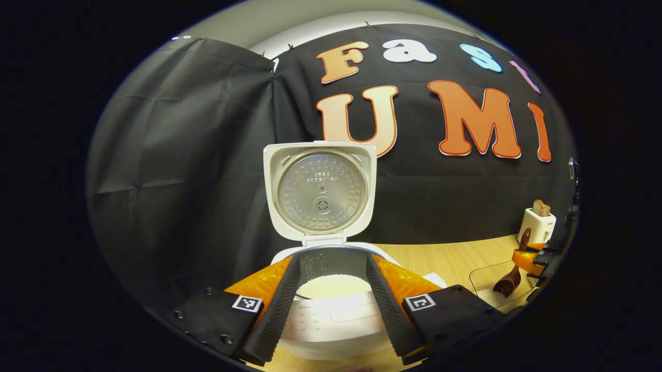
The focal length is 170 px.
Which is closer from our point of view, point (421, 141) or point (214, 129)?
point (421, 141)

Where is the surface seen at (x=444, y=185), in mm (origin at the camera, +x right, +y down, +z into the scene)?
(382, -8, 458)

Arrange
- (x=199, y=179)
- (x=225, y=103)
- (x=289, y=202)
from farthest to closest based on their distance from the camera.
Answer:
(x=225, y=103)
(x=199, y=179)
(x=289, y=202)

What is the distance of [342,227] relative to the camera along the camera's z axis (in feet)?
1.287

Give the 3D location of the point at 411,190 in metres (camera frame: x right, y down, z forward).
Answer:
(0.283, 0.010, 0.523)

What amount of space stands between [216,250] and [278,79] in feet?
3.652

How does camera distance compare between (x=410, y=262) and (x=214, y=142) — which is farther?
(x=214, y=142)

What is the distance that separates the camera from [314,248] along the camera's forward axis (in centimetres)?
36.3

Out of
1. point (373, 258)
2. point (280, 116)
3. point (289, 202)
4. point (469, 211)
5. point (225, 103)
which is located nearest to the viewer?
point (373, 258)

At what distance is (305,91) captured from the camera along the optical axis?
721mm

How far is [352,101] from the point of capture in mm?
558

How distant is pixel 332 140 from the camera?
2.080 ft

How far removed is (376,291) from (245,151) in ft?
2.509

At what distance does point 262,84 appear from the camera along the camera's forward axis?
75.7cm

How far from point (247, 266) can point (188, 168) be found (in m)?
0.533

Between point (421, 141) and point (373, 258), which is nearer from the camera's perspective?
point (373, 258)

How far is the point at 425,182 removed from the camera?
0.491 meters

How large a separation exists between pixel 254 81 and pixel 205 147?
1.851 ft

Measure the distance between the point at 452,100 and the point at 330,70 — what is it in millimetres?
560

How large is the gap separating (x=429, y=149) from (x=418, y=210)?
24.8 cm

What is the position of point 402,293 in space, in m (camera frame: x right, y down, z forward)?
(0.045, 0.074, 0.075)

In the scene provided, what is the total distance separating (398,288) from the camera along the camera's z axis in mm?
82

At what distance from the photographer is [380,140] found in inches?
20.75
